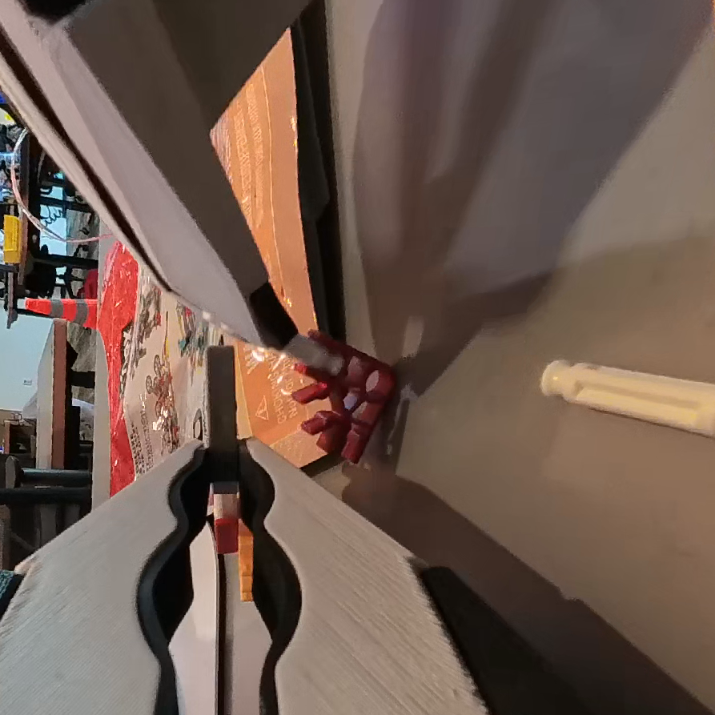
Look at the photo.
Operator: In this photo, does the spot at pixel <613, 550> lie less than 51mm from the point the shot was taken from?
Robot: no
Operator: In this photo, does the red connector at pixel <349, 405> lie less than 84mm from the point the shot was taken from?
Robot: no
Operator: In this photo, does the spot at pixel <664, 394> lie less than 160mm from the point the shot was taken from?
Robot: yes
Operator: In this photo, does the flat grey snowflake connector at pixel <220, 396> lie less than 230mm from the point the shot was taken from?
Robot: yes
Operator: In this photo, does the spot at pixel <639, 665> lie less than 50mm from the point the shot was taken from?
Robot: no
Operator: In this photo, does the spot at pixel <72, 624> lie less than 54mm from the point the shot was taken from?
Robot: no
